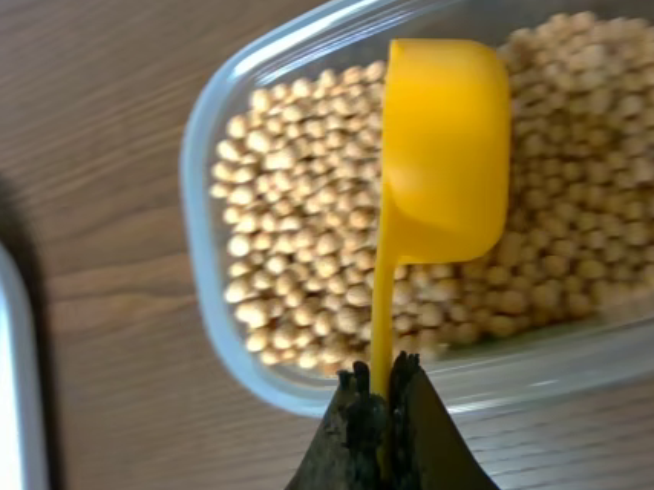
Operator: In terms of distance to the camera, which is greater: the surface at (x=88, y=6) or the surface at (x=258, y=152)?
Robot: surface at (x=88, y=6)
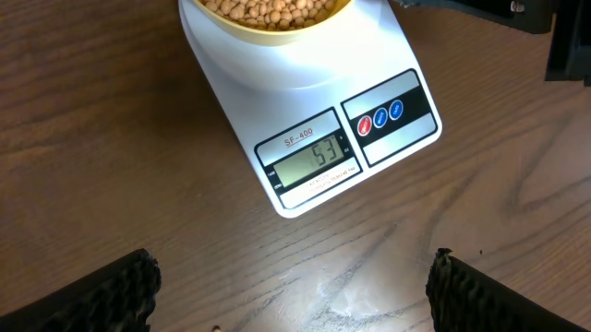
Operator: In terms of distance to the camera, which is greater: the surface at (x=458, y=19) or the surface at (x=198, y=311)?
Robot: surface at (x=458, y=19)
